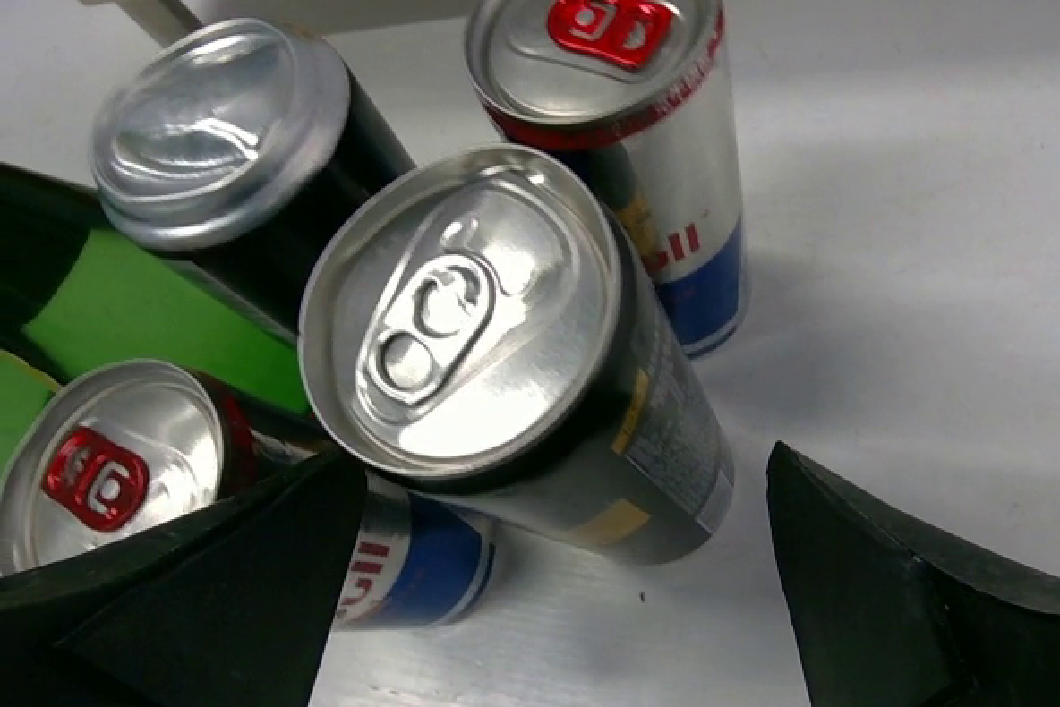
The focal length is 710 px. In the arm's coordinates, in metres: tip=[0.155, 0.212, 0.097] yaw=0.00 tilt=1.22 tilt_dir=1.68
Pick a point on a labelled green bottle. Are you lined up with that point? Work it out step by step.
Labelled green bottle: pixel (90, 301)
Going straight down, the gripper lands at: (562, 466)
Error right in the image ≈ -0.114 m
Error up in the image ≈ 0.042 m
Image right, in the arm's axes = (cos(yaw), sin(yaw)) = (cos(0.00), sin(0.00)) = (1.000, 0.000)
Image up, in the arm's axes = (-sin(yaw), cos(yaw)) = (0.000, 1.000)
Move = error right · image right + error up · image up = -0.114 · (1.000, 0.000) + 0.042 · (0.000, 1.000) = (-0.114, 0.042) m
Target = tip + move = (0.155, 0.212) + (-0.114, 0.042) = (0.041, 0.254) m
Length of the move = √((-0.114)² + 0.042²) = 0.121 m
Lined up (within 0.02 m)? 0.121 ≥ 0.02, so no
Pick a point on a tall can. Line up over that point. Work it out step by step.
Tall can: pixel (595, 52)
Going straight down, the gripper lands at: (562, 466)
Error right in the image ≈ 0.017 m
Error up in the image ≈ 0.072 m
Image right, in the arm's axes = (cos(yaw), sin(yaw)) = (cos(0.00), sin(0.00)) = (1.000, 0.000)
Image up, in the arm's axes = (-sin(yaw), cos(yaw)) = (0.000, 1.000)
Move = error right · image right + error up · image up = 0.017 · (1.000, 0.000) + 0.072 · (0.000, 1.000) = (0.017, 0.072) m
Target = tip + move = (0.155, 0.212) + (0.017, 0.072) = (0.172, 0.284) m
Length of the move = √(0.017² + 0.072²) = 0.074 m
Lined up to begin with (within 0.02 m)? 0.074 ≥ 0.02, so no
